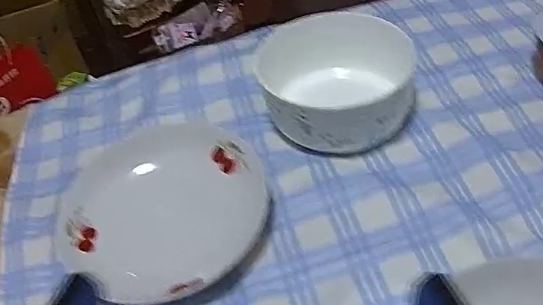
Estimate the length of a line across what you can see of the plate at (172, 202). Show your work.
Actual span ≈ 19.0 cm
Edge pixels: (64, 264), (261, 165)
Apparent span = √((261 - 64)² + (264 - 165)²) = 220 px
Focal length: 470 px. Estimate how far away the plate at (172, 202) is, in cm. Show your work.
Distance from the camera = focal length · actual span / apparent span = 470 · 19.0 / 220 = 40.6 cm
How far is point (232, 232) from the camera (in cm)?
38.6
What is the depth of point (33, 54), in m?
1.02
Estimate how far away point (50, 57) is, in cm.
117.7
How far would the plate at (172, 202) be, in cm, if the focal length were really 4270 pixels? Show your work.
Distance from the camera = focal length · actual span / apparent span = 4270 · 19.0 / 220 = 368.8 cm
